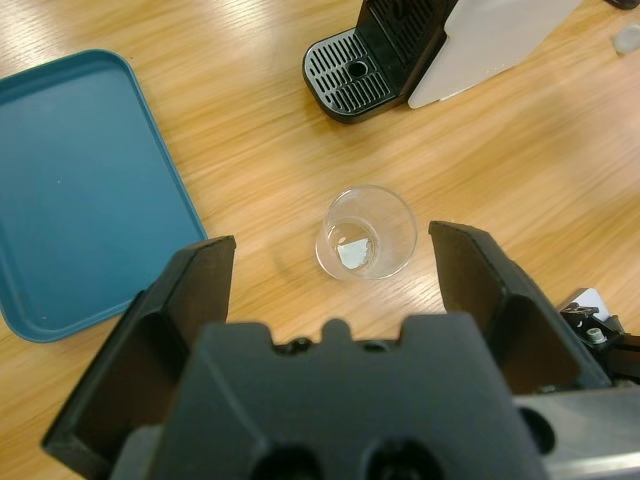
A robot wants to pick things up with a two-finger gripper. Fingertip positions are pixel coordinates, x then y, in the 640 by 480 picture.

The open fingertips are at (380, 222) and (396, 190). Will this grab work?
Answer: Yes

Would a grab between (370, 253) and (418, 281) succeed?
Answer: Yes

